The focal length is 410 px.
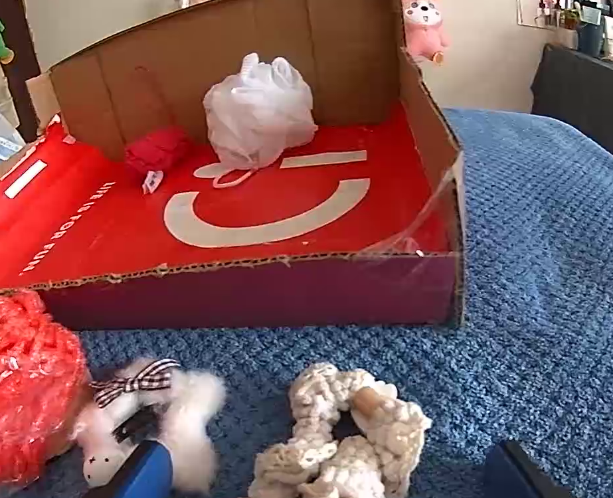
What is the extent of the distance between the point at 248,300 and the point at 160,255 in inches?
3.85

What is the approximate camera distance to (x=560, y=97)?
1.002 meters

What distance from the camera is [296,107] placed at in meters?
0.299

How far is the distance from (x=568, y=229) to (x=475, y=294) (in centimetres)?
8.9

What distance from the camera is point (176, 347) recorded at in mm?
164

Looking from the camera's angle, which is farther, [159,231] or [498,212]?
[159,231]

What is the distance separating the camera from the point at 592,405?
0.106 meters

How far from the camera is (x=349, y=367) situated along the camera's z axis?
140mm

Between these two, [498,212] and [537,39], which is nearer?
[498,212]

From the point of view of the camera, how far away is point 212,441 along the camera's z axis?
12.4 cm

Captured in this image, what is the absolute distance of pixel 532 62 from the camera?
1124 millimetres

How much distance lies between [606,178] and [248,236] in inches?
10.37

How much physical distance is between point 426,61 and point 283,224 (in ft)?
3.977

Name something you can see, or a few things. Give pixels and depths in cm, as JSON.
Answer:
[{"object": "red-lined cardboard box", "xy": [258, 295], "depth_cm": 14.3}, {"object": "pink plush toy", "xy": [425, 25], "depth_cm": 106.4}]

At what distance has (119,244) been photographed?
0.790 feet

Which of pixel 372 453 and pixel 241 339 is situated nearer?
pixel 372 453

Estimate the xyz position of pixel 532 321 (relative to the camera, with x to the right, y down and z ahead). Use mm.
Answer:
(91, 26, 144)

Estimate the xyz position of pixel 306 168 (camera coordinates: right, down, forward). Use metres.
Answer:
(0.000, -0.058, 0.292)
